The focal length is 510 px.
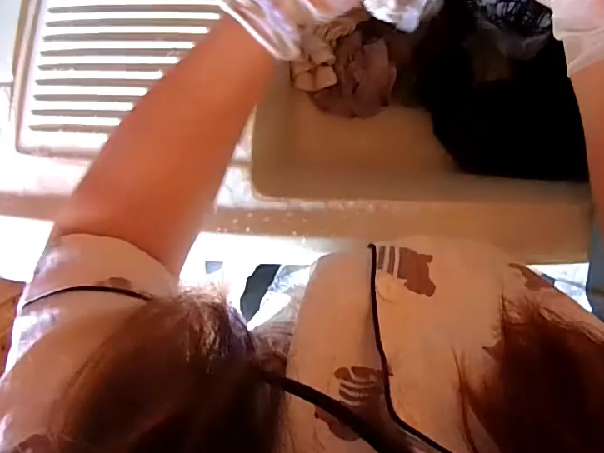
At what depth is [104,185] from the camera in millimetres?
293

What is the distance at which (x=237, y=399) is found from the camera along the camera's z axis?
0.186 metres

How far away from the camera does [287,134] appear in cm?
62.1

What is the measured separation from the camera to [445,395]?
0.711 feet

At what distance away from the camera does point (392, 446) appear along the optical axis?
0.600 ft

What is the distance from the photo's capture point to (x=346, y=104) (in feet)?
1.966

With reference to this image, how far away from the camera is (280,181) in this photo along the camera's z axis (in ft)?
2.055

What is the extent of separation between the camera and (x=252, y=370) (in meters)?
0.203
